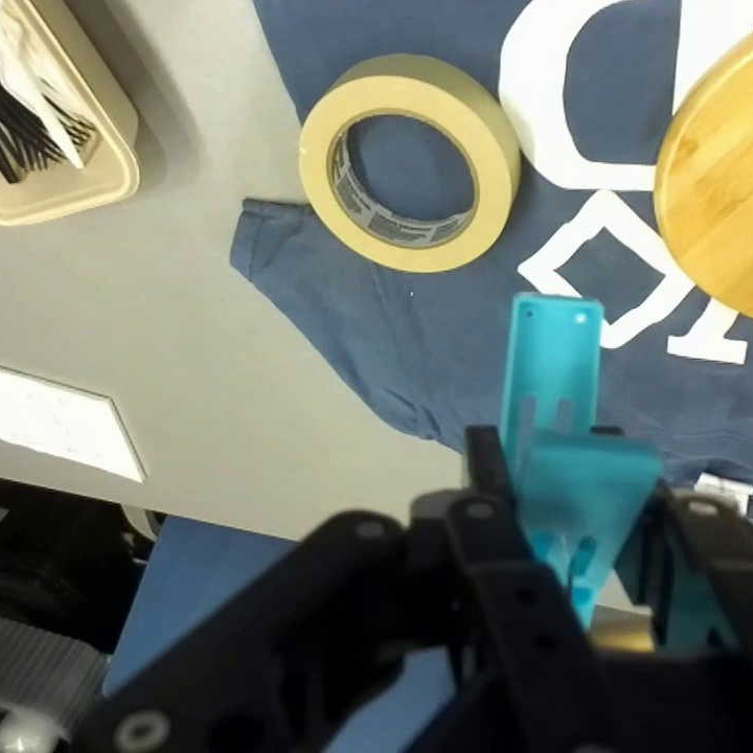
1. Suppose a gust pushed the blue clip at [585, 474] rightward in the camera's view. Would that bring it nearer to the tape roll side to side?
no
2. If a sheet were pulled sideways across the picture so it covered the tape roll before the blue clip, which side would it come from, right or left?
left
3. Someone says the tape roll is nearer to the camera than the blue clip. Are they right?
no
